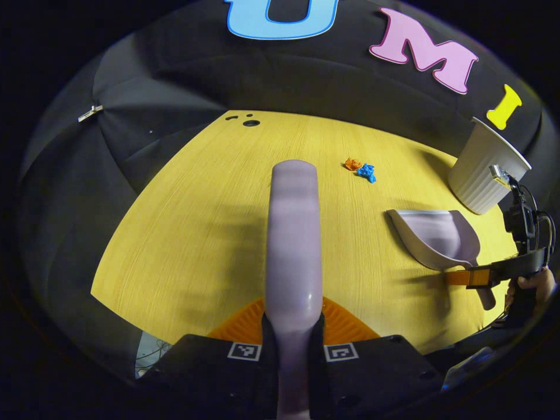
[request] Find the distance between pixel 438,176 and the camera.
[reply] 16.1in.
[request] Which is closest to the camera between pixel 380,188 and pixel 265,147?
[reply] Pixel 380,188.
[request] Which one's further back, pixel 286,215 or pixel 188,143?
[reply] Pixel 188,143.
[request] Depth estimate for pixel 297,208, please.
[reply] 4.9in.
